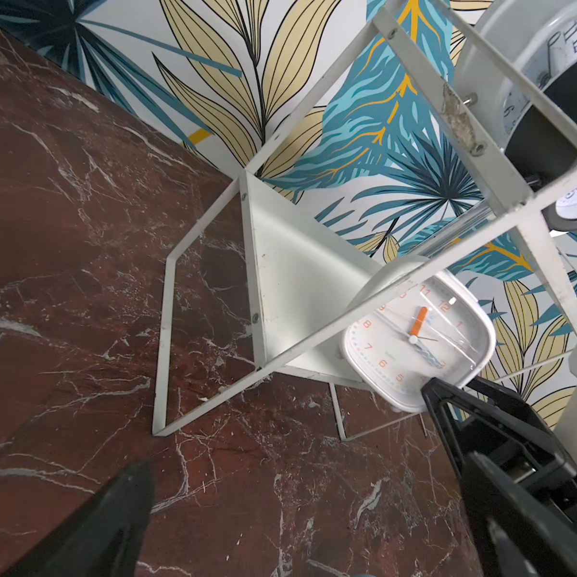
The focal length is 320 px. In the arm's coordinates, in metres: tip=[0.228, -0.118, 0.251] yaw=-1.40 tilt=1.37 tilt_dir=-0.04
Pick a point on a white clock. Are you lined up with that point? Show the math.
White clock: pixel (424, 337)
Spot straight below the gripper: (34, 569)
Error right in the picture ≈ 0.114 m
Error up in the picture ≈ 0.107 m
Picture right, in the arm's axes = (cos(yaw), sin(yaw)) = (cos(-1.40), sin(-1.40)) = (0.170, -0.985)
Picture up, in the arm's axes = (-sin(yaw), cos(yaw)) = (0.985, 0.170)
Move = error right * picture right + error up * picture up = 0.114 * (0.170, -0.985) + 0.107 * (0.985, 0.170) = (0.125, -0.094) m
New position = tip + move = (0.228, -0.118) + (0.125, -0.094) = (0.353, -0.212) m
Distance to move = sqrt(0.125^2 + (-0.094)^2) = 0.156 m
Lined up (within 0.02 m)? 0.156 >= 0.02, so no
